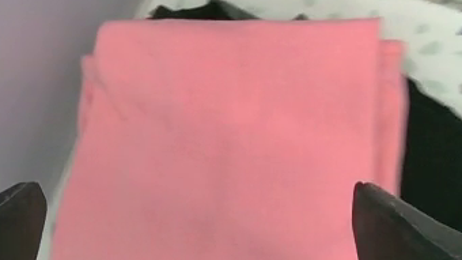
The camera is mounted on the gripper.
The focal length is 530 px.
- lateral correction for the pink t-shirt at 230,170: Right.
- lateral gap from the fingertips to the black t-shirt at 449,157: 15 cm to the right.
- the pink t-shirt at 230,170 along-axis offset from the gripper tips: 11 cm.
